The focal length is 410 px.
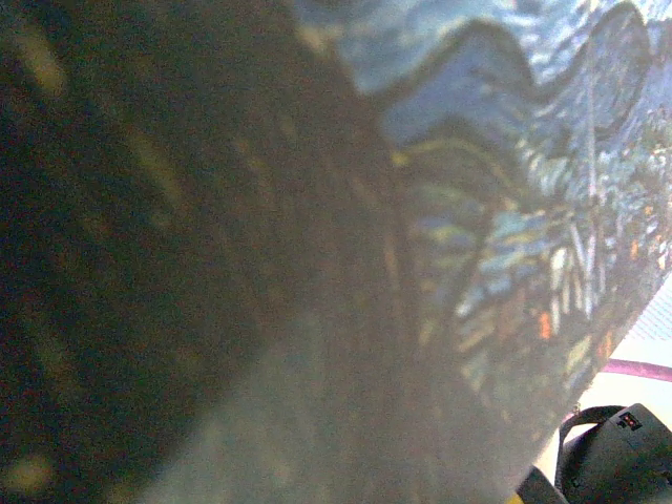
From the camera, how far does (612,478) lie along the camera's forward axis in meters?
0.197

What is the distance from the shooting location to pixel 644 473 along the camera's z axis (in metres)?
0.192

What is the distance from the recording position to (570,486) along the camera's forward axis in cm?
20.2
